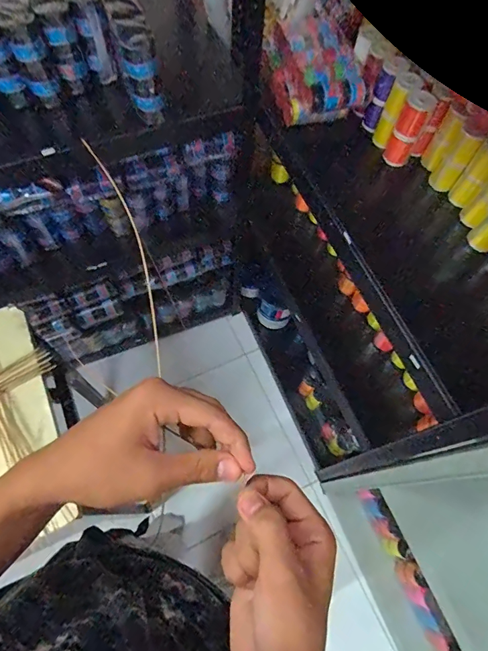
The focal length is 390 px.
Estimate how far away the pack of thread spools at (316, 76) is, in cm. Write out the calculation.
Endpoints: (309, 14), (330, 121)
True size ≈ 19.3 cm
Apparent size = √((330 - 309)² + (121 - 14)²) = 109 px
Distance from the camera = focal length × true size / apparent size = 390 × 19.3 / 109 = 69.1 cm
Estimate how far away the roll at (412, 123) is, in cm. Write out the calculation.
Endpoints: (426, 90), (389, 166)
True size ≈ 13.7 cm
Apparent size = √((426 - 389)² + (166 - 90)²) = 85 px
Distance from the camera = focal length × true size / apparent size = 390 × 13.7 / 85 = 62.9 cm
